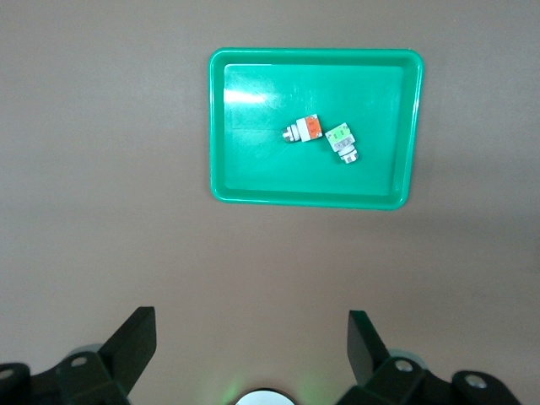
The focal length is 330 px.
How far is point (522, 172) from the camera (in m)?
0.545
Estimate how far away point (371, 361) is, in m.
0.115
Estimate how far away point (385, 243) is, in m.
0.595
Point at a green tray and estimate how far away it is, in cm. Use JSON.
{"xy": [261, 89], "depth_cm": 54.7}
